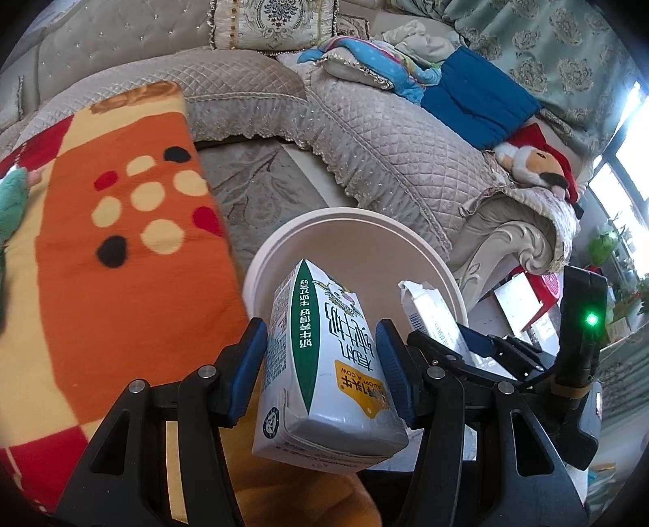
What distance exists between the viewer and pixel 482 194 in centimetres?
46.4

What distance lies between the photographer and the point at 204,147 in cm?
91.9

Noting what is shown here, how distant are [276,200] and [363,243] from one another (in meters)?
0.612

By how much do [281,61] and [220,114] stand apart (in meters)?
0.531

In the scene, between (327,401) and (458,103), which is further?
(458,103)

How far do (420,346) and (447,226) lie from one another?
1.516 ft

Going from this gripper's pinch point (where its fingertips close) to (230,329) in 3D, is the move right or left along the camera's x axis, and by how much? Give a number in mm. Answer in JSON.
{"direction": "left", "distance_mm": 53}

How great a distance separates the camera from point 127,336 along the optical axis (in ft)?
0.365

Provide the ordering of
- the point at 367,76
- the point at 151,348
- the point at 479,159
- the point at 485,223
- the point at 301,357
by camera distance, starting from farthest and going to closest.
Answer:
the point at 367,76, the point at 479,159, the point at 485,223, the point at 151,348, the point at 301,357

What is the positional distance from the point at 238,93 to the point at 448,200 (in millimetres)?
822

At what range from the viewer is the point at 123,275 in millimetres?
128

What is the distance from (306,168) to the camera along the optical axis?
100.7 centimetres

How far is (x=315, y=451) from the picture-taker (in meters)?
0.071

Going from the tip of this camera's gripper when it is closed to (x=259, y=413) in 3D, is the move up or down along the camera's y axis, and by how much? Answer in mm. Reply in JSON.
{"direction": "down", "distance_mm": 25}

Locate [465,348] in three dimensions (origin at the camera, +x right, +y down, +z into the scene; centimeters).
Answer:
(12.4, 7.2, 18.2)

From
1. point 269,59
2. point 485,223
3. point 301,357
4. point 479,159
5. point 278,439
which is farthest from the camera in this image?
point 269,59

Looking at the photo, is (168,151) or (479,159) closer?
(168,151)

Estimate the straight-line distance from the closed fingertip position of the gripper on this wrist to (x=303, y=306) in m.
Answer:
0.025

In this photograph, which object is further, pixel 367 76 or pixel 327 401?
pixel 367 76

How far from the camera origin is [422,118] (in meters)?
0.648

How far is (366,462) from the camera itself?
0.251ft

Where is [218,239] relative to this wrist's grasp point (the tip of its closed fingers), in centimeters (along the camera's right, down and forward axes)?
(-7.3, -5.3, 3.7)

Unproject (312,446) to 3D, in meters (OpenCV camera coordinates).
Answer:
(-0.003, 0.062, 0.069)

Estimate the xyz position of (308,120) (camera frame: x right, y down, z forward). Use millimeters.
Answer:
(-52, -611, 932)

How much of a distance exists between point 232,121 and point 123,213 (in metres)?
0.897

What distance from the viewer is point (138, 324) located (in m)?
0.117

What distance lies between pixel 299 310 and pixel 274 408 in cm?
4.6
